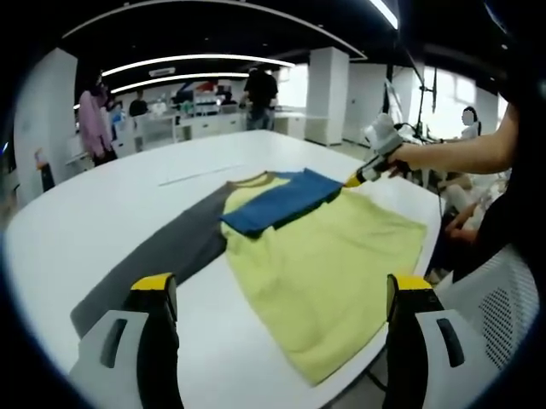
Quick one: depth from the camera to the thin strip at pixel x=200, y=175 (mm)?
506
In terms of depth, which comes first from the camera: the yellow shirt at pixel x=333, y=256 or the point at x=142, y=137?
yellow shirt at pixel x=333, y=256
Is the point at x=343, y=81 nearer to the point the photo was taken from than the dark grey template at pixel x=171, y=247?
nope
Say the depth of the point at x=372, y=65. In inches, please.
137.6
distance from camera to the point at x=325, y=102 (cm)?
394.7
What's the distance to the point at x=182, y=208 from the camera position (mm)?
351
